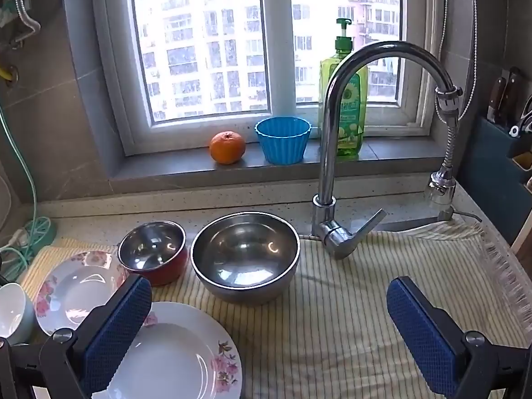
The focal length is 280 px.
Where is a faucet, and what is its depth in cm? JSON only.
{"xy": [335, 237], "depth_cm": 40.4}
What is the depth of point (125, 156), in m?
0.637
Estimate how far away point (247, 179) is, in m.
0.571
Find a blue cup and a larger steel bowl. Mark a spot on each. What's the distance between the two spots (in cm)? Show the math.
Blue cup: at (278, 147), depth ~ 52.6 cm
Larger steel bowl: at (244, 256), depth ~ 39.7 cm
Offset in the image plane ~ 18.5 cm
Depth offset = 52.6 - 39.7 = 12.9 cm
Straight-line distance = sqrt(offset in the image plane**2 + depth offset**2) = sqrt(18.5**2 + 12.9**2) = 22.6 cm
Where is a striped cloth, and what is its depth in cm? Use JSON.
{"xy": [335, 391], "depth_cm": 25.8}
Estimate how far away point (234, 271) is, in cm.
38.5
